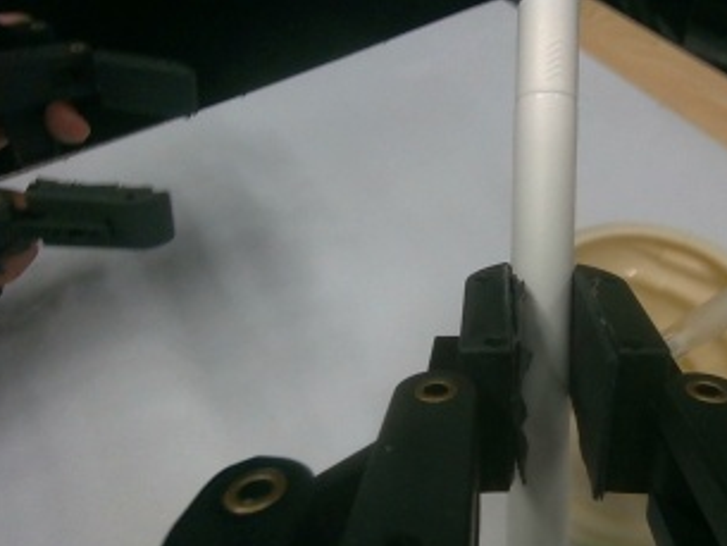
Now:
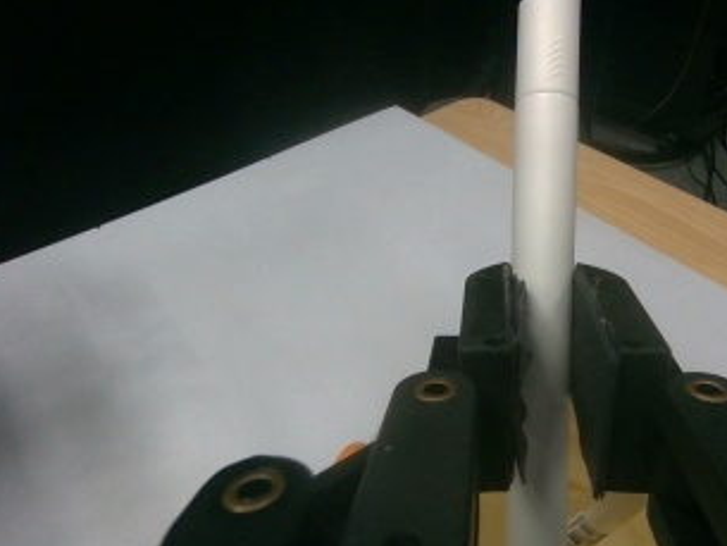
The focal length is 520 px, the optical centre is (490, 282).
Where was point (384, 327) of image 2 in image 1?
[492, 204]
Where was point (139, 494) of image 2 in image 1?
[303, 311]
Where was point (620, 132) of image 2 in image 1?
[712, 42]
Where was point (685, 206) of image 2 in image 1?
out of view
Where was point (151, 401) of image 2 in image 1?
[304, 244]
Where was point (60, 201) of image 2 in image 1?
[202, 70]
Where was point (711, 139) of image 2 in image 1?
out of view
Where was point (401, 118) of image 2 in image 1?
[506, 12]
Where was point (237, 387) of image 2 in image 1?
[371, 240]
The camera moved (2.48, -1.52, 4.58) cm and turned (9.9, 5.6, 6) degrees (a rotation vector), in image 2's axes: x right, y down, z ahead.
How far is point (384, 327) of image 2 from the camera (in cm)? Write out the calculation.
In image 1: (492, 204)
Lens distortion: small
With the camera's turn undone = (492, 204) rotated by (-9.9, -5.6, -6) degrees = (438, 297)
Disparity in x = 438 − 384 = 54 px
Pixels from centre = 438 − 490 = -52 px
Depth = (focal length × move right − pixels from centre × move ahead) ÷ disparity = (520 × 2.48 − (-52) × 4.58) ÷ 54 = (1289.6 − (-238.16)) ÷ 54 = 1527.76 ÷ 54 = 28.3 cm
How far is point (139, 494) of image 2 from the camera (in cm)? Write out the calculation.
In image 1: (303, 311)
Lens distortion: small
With the camera's turn undone = (303, 311) rotated by (-9.9, -5.6, -6) degrees = (246, 430)
Disparity in x = 246 − 139 = 107 px
Pixels from centre = 246 − 490 = -244 px
Depth = (focal length × move right − pixels from centre × move ahead) ÷ disparity = (520 × 2.48 − (-244) × 4.58) ÷ 107 = (1289.6 − (-1117.52)) ÷ 107 = 2407.12 ÷ 107 = 22.5 cm
